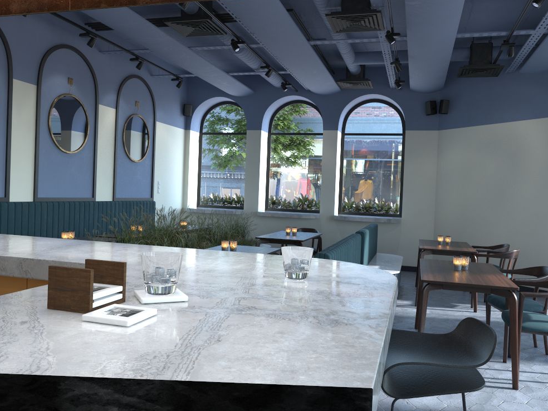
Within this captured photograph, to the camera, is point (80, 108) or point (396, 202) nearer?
point (80, 108)

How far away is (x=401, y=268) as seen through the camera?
9452 millimetres

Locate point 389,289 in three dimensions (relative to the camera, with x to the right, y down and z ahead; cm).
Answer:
(36, 26, 154)

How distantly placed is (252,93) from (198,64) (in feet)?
7.93

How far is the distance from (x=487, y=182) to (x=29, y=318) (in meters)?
8.35

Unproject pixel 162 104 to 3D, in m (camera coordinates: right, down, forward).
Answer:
(-2.19, -1.98, 9.69)

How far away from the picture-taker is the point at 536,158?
756 cm

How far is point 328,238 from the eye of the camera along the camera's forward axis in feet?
32.3

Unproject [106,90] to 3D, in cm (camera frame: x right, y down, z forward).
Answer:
(-270, -185, 792)

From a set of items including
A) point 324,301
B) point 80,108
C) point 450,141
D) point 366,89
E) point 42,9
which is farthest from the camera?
point 366,89

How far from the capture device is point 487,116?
8332 millimetres

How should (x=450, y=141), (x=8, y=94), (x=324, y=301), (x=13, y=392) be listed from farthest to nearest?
(x=450, y=141) > (x=8, y=94) > (x=324, y=301) > (x=13, y=392)

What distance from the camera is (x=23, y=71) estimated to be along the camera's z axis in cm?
625

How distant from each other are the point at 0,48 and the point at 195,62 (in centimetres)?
280

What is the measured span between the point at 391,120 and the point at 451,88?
1.36 meters

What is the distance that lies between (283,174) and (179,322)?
9.60m

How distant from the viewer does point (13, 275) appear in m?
1.92

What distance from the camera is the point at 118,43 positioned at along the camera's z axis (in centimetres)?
819

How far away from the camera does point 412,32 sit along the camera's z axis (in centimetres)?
605

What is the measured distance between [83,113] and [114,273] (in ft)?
22.4

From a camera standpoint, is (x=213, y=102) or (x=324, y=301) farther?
(x=213, y=102)

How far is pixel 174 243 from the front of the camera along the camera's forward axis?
574 cm

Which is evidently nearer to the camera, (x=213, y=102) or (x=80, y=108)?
(x=80, y=108)
